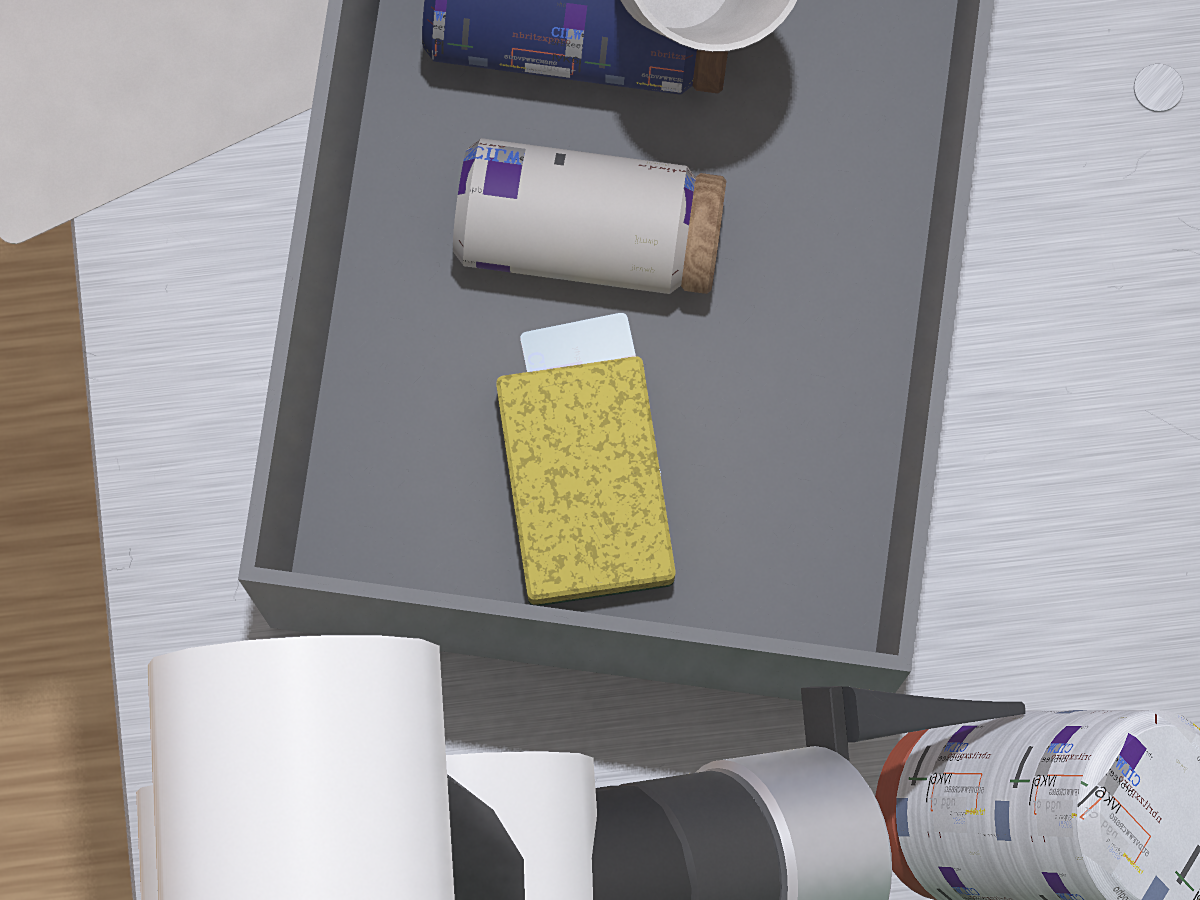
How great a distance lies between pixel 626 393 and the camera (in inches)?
70.37

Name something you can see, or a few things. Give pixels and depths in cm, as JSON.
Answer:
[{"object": "jar", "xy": [587, 217], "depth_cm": 176.8}]

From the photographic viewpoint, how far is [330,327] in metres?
1.822

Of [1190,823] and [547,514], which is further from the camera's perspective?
[547,514]

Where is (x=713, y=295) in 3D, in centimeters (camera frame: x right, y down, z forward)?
(5.6, -7.6, 182.5)

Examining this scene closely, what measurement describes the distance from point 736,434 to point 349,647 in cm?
68.4

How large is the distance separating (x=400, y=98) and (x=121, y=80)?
0.460ft

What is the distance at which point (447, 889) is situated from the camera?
116.9 centimetres

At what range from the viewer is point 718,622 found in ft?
5.896

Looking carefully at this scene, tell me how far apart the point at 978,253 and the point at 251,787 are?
78.4 cm

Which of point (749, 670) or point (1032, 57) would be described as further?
point (1032, 57)

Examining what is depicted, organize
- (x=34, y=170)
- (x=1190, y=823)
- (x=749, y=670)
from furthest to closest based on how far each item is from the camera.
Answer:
(x=34, y=170)
(x=749, y=670)
(x=1190, y=823)

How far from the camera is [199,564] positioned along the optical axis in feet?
5.924

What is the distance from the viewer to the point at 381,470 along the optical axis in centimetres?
181.0

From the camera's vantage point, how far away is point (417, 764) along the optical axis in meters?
1.158

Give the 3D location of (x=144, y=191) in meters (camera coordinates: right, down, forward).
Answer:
(-0.227, -0.129, 1.838)

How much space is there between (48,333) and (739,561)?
1.101 meters

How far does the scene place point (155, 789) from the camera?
117.5cm
